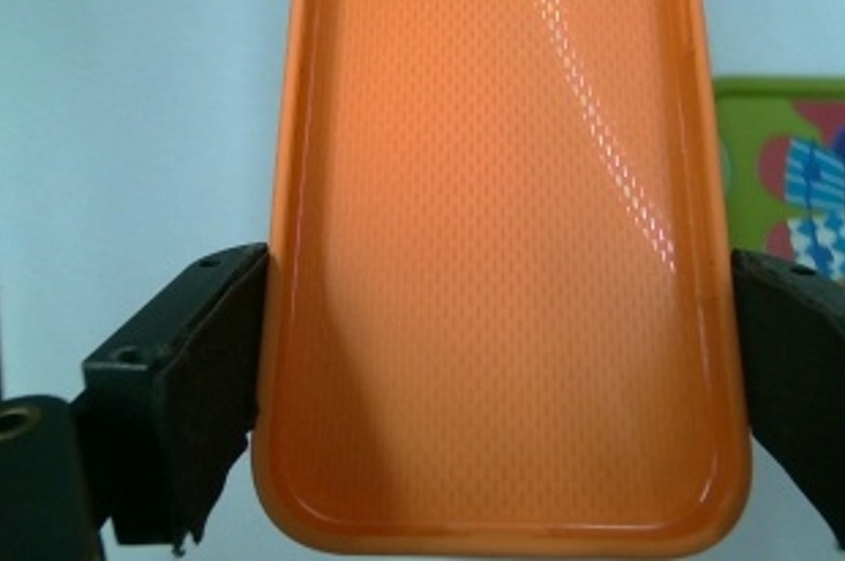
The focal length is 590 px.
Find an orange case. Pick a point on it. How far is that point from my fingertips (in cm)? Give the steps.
Where the fingertips would meet: at (483, 279), depth: about 11.2 cm
Orange case: at (502, 404), depth: about 8.4 cm
Ahead = object depth - fingertip depth = 8.4 - 11.2 = -2.8 cm
Right of the fingertips: about 0.1 cm
Down from the fingertips: about 1.6 cm
Straight-line distance = sqrt(ahead^2 + right^2 + down^2) = sqrt((-2.8)^2 + 0.1^2 + 1.6^2) = 3.2 cm
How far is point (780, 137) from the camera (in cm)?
15.4
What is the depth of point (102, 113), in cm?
17.2
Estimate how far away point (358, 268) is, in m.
0.090
